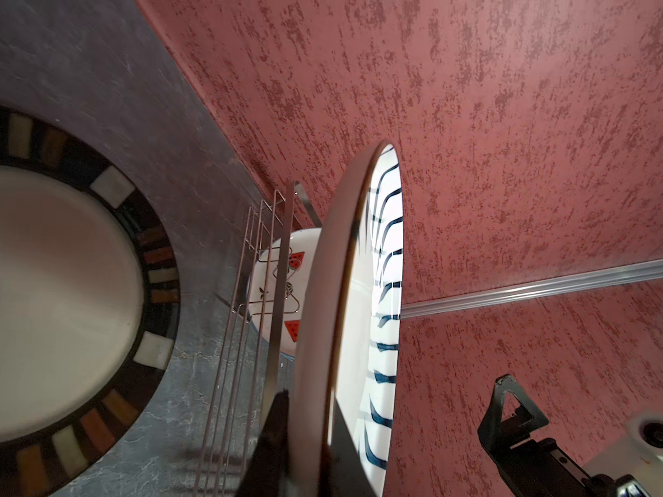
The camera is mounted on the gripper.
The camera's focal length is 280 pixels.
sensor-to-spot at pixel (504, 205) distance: 64.6 centimeters
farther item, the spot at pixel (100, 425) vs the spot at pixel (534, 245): the spot at pixel (534, 245)
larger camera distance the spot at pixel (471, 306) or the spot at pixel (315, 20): the spot at pixel (471, 306)
